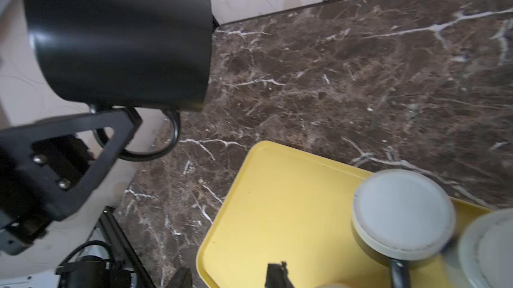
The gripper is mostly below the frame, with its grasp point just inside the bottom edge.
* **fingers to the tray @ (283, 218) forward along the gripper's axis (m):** 0.192
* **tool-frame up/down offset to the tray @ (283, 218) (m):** down 0.139
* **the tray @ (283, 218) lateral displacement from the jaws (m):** right 0.094
